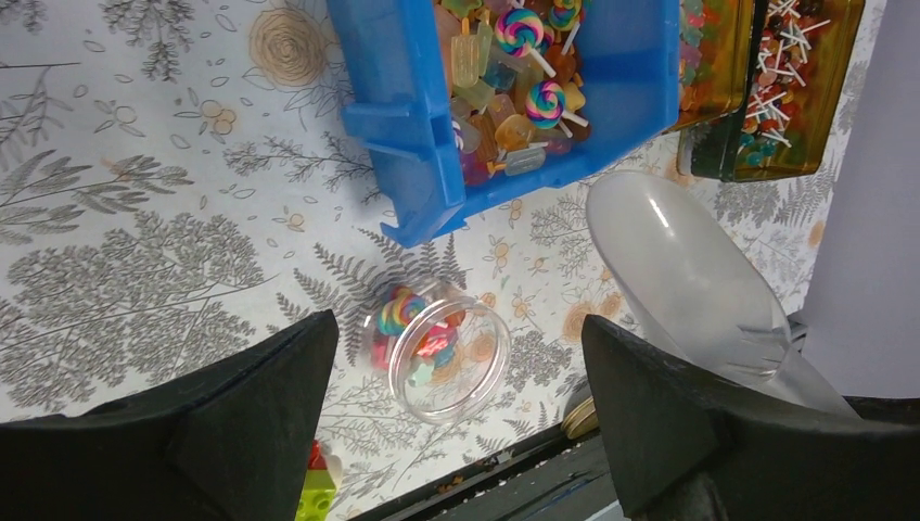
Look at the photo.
Ignoring sideways offset, the jar at x=483, y=375 is ahead of the fingertips along the tool axis by 0.101 m.
Aligning the TCP with the blue bin at x=391, y=98 requires a shift to the left.
The lateral offset of the jar at x=483, y=375 from the gripper fingertips is 0.020 m to the right.
The blue bin at x=391, y=98 lies at roughly 0.205 m from the camera.
